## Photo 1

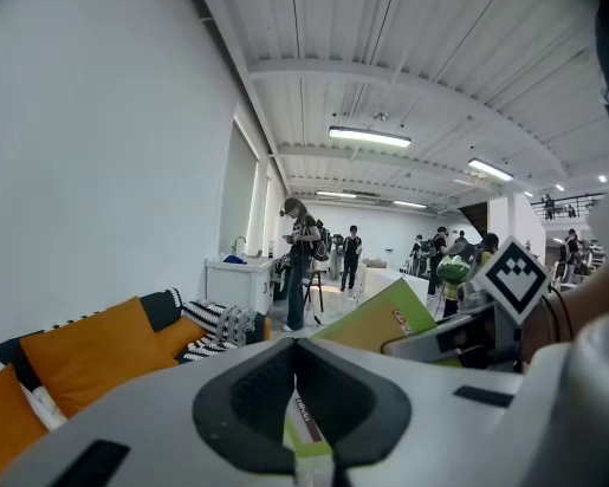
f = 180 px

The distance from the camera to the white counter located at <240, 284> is 1.38 meters.
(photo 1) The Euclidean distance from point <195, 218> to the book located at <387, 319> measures 1.41 meters.
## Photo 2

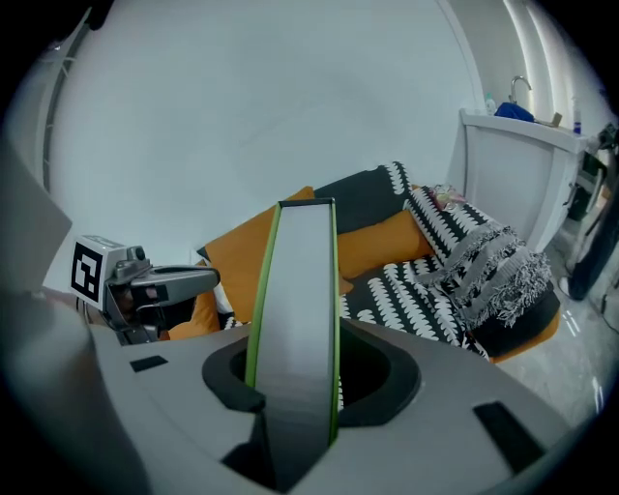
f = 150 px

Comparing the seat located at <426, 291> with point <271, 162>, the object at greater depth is point <271, 162>.
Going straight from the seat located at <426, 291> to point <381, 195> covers 0.35 meters.
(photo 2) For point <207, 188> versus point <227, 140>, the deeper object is point <207, 188>.
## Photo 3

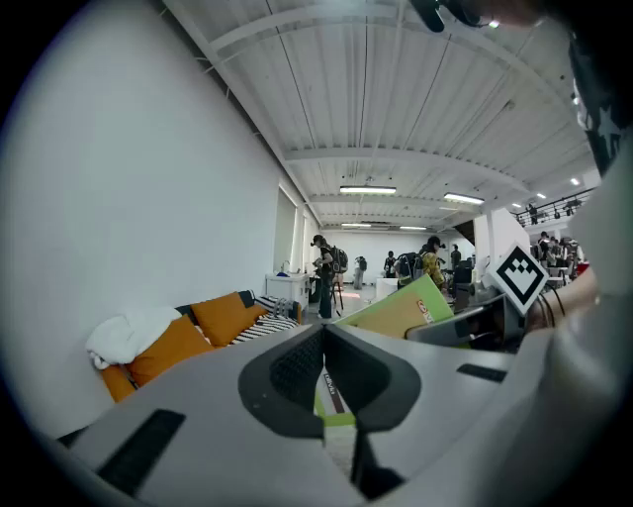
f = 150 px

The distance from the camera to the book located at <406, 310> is 0.17 meters.
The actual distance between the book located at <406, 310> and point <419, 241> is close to 5.42 meters.
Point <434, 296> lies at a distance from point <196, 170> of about 1.56 meters.
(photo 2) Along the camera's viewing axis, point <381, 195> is 0.49 meters out.
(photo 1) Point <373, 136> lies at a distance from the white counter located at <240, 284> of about 2.40 meters.
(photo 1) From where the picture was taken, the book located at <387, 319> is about 0.18 meters away.
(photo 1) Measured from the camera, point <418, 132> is 2.31 meters away.
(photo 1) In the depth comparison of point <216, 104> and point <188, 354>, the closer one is point <188, 354>.
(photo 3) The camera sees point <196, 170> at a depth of 0.93 meters.
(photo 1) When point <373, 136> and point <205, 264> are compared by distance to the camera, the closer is point <205, 264>.
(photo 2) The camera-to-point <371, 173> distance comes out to 0.48 meters.
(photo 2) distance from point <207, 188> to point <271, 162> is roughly 0.30 meters
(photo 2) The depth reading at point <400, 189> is 0.47 meters.
